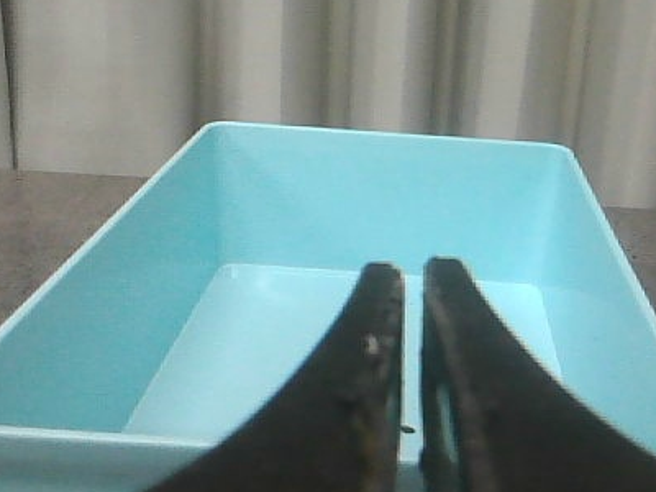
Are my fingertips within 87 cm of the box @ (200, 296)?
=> yep
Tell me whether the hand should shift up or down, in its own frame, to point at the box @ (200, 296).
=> down
